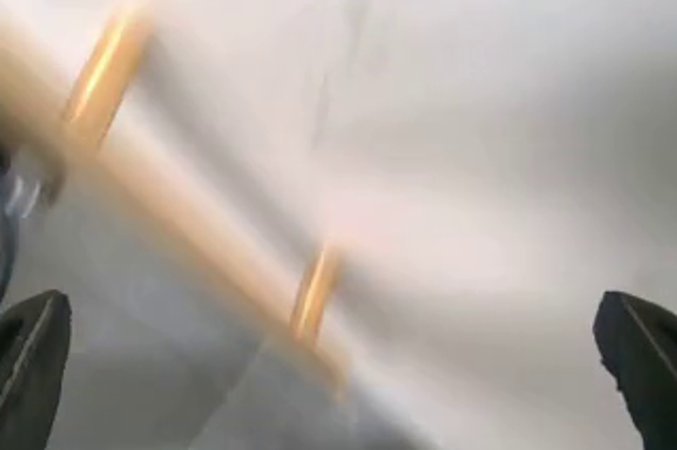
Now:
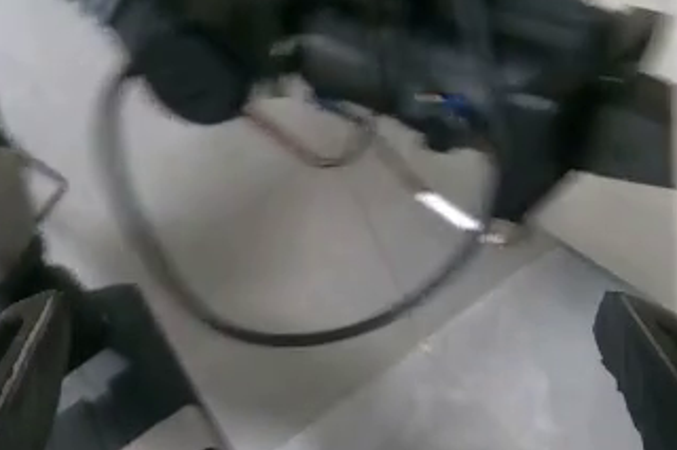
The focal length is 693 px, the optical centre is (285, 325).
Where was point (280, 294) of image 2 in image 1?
[93, 347]
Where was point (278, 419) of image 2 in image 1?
out of view
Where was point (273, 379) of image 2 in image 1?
[121, 432]
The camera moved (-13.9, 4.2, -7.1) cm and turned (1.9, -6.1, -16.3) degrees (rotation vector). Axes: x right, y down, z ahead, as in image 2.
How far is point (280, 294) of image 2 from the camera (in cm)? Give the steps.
In image 1: (93, 347)
Lens distortion: small
Corrected for the turn = (93, 347) rotated by (-1.9, 6.1, 16.3) degrees = (168, 326)
Disparity in x = 168 − 280 = -112 px
Pixels from centre = 168 − 285 = -117 px
Depth = (focal length × move right − pixels from centre × move ahead) ÷ disparity = (693 × (-13.9) − (-117) × (-7.1)) ÷ (-112) = (-9632.7 − 830.7) ÷ (-112) = -10463.4 ÷ (-112) = 93.4 cm
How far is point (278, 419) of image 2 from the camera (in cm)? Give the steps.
In image 1: out of view, so can't triangulate
Depth by eye ≈ 105.3 cm
